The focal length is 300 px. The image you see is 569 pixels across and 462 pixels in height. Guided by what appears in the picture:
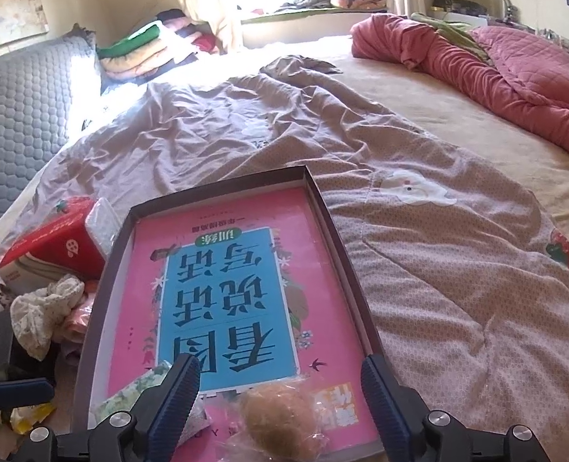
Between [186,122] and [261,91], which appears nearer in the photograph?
[186,122]

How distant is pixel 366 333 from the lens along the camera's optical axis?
0.642 feet

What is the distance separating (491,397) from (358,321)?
121 millimetres

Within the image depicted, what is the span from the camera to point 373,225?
298 mm

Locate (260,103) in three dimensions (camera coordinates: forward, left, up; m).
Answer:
(0.670, 0.055, 0.306)

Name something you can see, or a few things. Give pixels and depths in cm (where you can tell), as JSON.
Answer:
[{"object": "green-and-white tissue pack", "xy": [128, 393], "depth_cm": 16.6}, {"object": "crumpled floral cloth", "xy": [40, 312], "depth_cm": 19.8}, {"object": "red tissue package", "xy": [50, 249], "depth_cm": 26.5}, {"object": "bagged brown bun", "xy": [282, 422], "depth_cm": 13.5}, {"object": "shallow grey box lid", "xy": [347, 283], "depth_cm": 23.3}, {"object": "red quilt", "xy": [533, 88]}]

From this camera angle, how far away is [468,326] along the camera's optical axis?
0.637 ft

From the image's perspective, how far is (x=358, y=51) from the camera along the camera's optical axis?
985 mm

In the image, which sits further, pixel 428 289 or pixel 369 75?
pixel 369 75

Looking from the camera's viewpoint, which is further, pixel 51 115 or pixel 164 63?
pixel 164 63

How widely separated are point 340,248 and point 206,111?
596 millimetres

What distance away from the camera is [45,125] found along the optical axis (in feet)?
2.975

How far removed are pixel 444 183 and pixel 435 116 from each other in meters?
0.281

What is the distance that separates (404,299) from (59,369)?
0.351 m

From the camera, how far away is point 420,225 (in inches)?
11.39

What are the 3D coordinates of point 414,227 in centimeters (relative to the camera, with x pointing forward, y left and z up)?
(29.1, -13.3, 0.7)

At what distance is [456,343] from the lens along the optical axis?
188 mm

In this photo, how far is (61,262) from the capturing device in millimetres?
275
